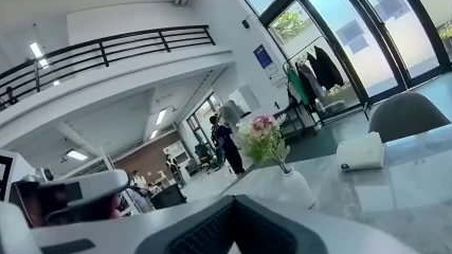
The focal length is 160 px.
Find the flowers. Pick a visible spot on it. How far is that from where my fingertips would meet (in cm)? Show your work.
Where the fingertips would meet: pixel (225, 193), depth: about 10.7 cm
Flowers: pixel (263, 137), depth: about 42.4 cm
Ahead = object depth - fingertip depth = 42.4 - 10.7 = 31.7 cm
Right of the fingertips: about 8.0 cm
Down from the fingertips: about -0.3 cm
Straight-line distance = sqrt(ahead^2 + right^2 + down^2) = sqrt(31.7^2 + 8.0^2 + (-0.3)^2) = 32.7 cm
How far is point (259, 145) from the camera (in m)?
0.421
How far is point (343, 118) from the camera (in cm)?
285.2
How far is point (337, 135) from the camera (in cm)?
234.1
